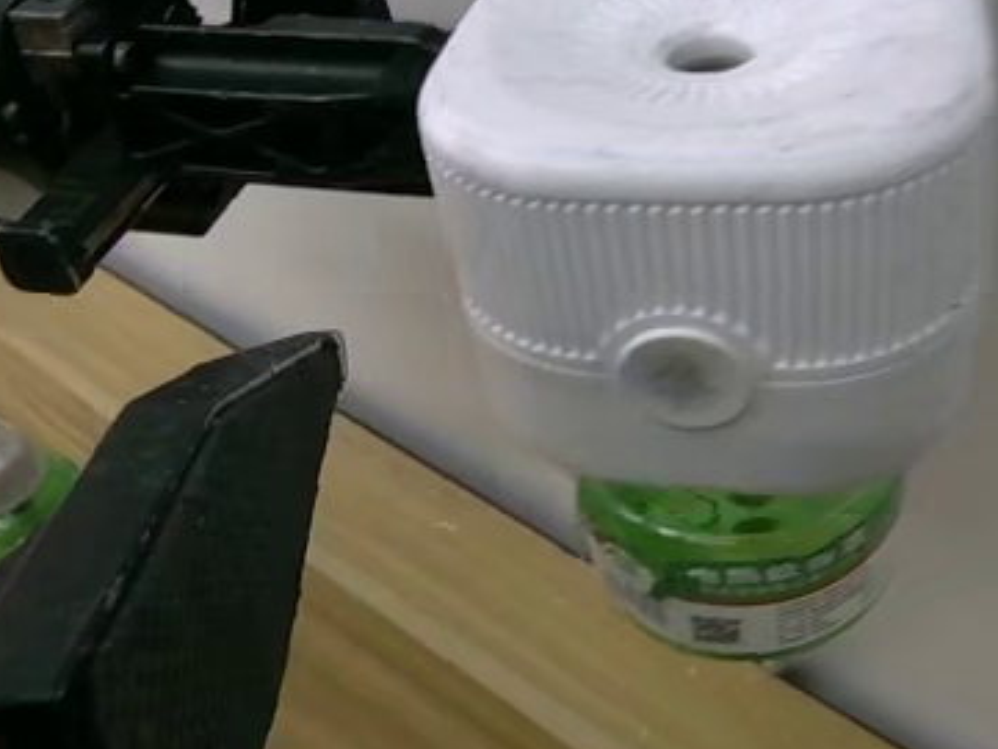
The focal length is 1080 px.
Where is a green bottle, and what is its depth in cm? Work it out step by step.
Location: (764, 579)
Edges: (598, 570), (886, 570)
Span in the image = 886 - 598 = 288 px
Physical span ≈ 4.1 cm
Depth = focal length * physical span / span in the image = 1080 * 4.1 / 288 = 15.4 cm
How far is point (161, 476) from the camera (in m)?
0.070
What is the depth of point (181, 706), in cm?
6.7
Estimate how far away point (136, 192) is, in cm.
15.6
